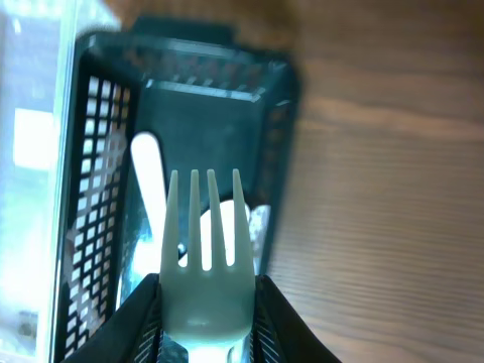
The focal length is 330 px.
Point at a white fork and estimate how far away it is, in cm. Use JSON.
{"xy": [207, 296], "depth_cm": 8.5}
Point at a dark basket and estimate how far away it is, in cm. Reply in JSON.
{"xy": [166, 81], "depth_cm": 25.1}
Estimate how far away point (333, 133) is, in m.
0.250
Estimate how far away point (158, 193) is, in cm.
25.8
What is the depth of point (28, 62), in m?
0.271
